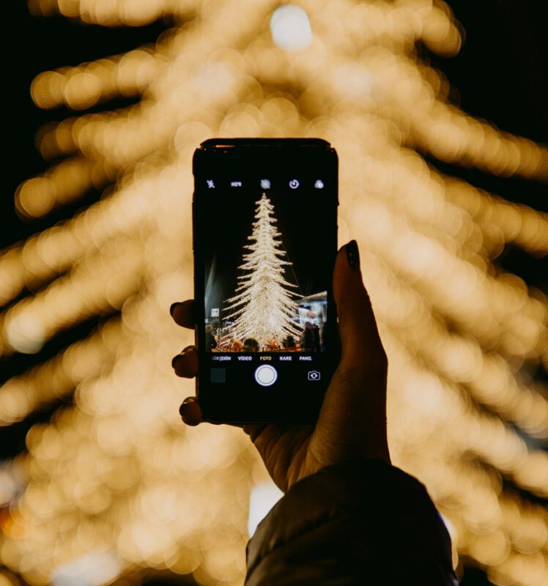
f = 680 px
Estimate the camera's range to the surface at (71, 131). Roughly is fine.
Approx. 43 cm.
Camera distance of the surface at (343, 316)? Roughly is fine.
Approx. 33 cm.
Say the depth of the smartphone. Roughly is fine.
Approx. 34 cm.
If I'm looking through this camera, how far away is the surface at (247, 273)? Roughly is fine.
Approx. 34 cm.
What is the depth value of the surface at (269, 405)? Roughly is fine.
Approx. 34 cm.
